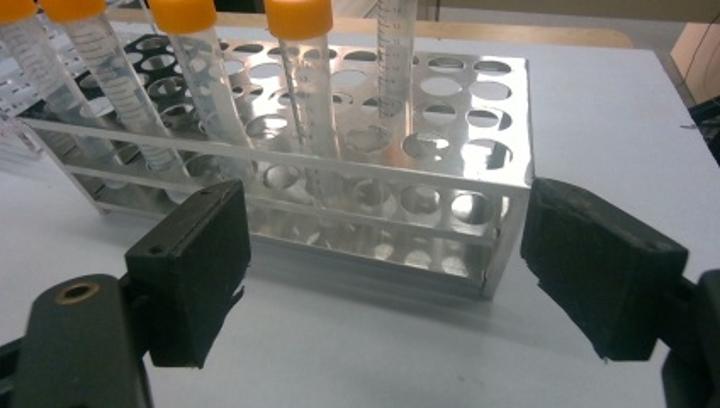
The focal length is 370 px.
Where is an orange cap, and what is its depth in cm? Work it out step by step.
Position in the image: (298, 17)
Edge pixels: (269, 20), (331, 20)
Apparent size = 331 - 269 = 62 px
True size ≈ 1.9 cm
Distance = focal length · true size / apparent size = 370 · 1.9 / 62 = 11.3 cm
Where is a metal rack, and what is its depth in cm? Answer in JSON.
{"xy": [433, 169], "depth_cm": 13.6}
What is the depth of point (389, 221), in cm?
15.8
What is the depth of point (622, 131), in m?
0.260
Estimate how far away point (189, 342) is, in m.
0.070
